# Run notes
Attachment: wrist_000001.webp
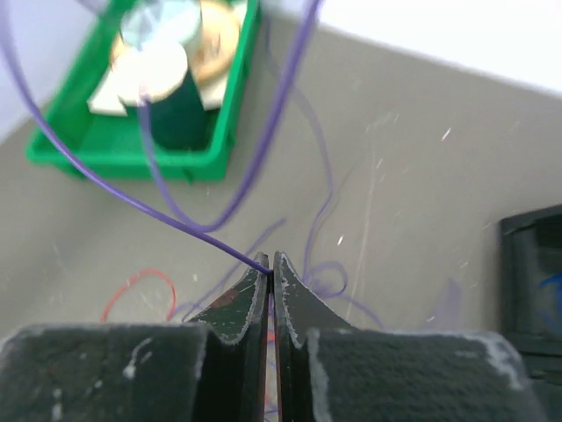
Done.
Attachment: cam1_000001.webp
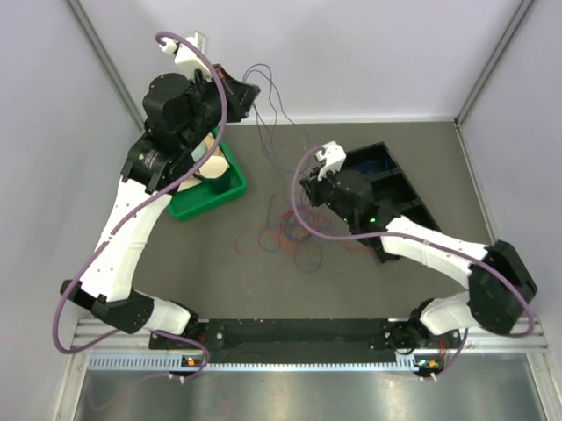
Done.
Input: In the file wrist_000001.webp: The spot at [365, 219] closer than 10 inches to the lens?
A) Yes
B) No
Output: B
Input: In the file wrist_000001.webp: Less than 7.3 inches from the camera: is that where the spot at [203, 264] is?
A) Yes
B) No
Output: B
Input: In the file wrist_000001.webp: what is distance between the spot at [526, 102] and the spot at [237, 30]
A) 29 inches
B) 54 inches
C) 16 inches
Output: C
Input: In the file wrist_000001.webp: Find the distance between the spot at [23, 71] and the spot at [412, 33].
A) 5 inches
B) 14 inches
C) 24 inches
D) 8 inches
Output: C
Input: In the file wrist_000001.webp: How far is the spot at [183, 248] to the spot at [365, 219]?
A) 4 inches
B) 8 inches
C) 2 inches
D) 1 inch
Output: B
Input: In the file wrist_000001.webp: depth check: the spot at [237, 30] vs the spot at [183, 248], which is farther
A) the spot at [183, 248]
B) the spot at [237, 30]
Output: B
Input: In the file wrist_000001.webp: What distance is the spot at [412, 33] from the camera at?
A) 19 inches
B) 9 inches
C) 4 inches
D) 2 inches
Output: A
